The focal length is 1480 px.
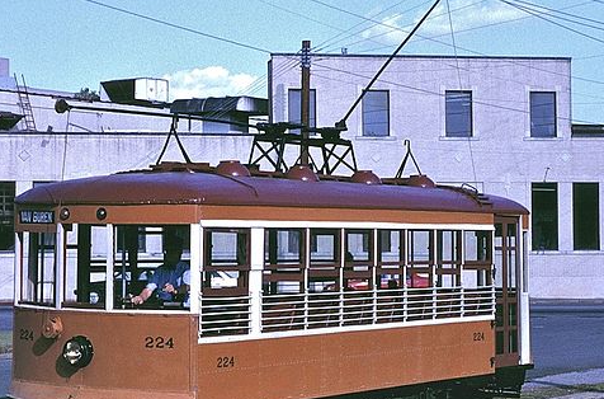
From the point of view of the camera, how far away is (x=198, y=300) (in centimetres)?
1339

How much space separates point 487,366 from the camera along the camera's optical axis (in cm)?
1792

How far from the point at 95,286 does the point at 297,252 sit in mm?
2070

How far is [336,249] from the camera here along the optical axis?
49.8 feet

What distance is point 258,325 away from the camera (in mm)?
13980

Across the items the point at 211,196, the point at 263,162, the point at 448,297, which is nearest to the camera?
the point at 211,196

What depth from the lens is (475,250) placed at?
1800 centimetres

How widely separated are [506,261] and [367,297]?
3666 millimetres

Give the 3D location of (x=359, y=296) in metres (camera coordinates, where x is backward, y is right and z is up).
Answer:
(-15.44, 0.60, -1.01)

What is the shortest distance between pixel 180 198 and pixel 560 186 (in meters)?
43.5

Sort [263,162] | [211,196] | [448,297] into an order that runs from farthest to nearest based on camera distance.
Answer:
1. [263,162]
2. [448,297]
3. [211,196]

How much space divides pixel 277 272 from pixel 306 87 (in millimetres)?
28738

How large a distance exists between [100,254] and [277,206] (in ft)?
5.81

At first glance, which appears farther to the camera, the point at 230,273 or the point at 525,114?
the point at 525,114

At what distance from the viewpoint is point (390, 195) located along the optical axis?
16.2m

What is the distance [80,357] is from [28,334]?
89 centimetres

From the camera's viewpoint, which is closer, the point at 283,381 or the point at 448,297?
the point at 283,381

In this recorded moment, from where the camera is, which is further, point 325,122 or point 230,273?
point 325,122

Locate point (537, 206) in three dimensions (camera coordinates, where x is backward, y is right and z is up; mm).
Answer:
(-55880, 8807, -258)

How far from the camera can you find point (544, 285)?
56.1m

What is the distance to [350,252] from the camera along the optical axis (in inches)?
606

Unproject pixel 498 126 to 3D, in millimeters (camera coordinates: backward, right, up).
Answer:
(-55386, 7287, 2717)

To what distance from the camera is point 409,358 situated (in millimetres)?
16302
